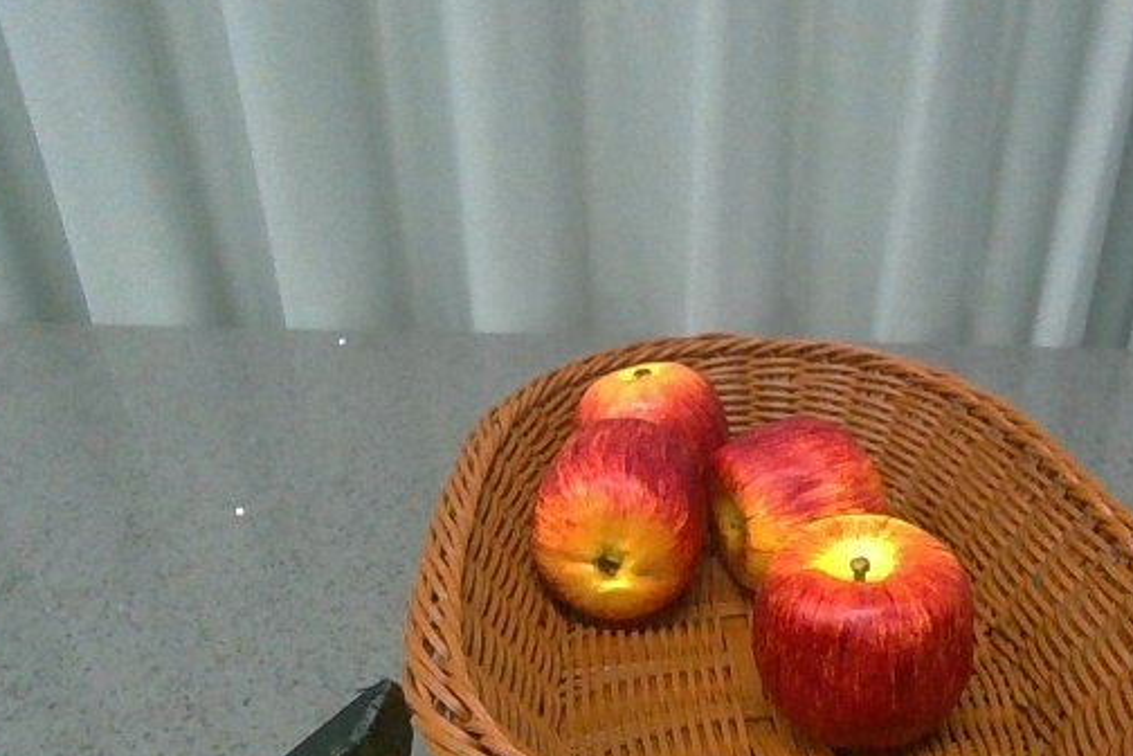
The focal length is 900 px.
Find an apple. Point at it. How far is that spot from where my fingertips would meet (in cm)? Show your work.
Where the fingertips would meet: pixel (767, 695), depth ~ 10.2 cm
Apple: pixel (862, 617), depth ~ 24.6 cm
Forward = object depth - fingertip depth = 24.6 - 10.2 = 14.4 cm
Right of the fingertips ~ 3.9 cm
Down from the fingertips ~ 0.9 cm
Straight-line distance = sqrt(forward**2 + right**2 + down**2) = sqrt(14.4**2 + 3.9**2 + 0.9**2) = 14.9 cm
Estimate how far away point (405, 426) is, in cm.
51.8
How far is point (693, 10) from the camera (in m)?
0.57
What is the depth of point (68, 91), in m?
0.59
